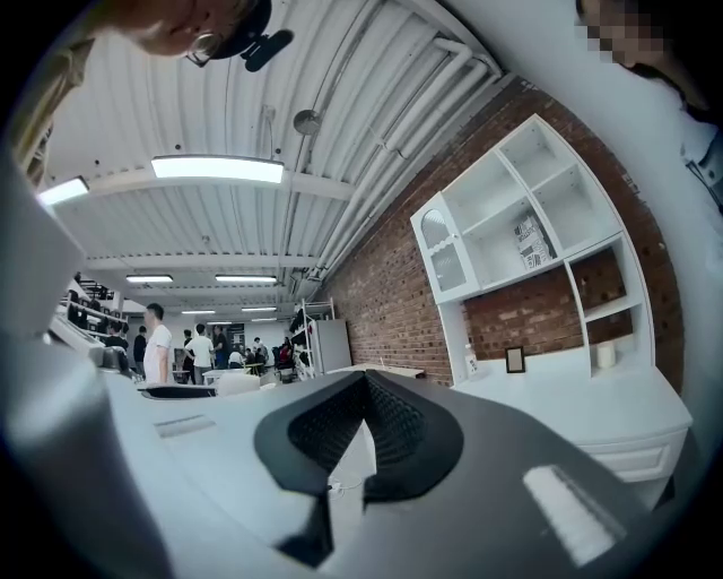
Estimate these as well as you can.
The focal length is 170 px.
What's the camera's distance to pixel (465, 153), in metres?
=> I'd estimate 1.009 metres.
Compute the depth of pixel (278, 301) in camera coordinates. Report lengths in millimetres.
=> Approximately 5115 millimetres.
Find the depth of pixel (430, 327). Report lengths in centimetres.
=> I'd estimate 143.1 centimetres.
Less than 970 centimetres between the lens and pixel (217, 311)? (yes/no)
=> yes
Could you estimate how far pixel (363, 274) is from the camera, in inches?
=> Close to 97.5 inches.
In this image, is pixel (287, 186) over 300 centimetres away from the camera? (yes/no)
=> no
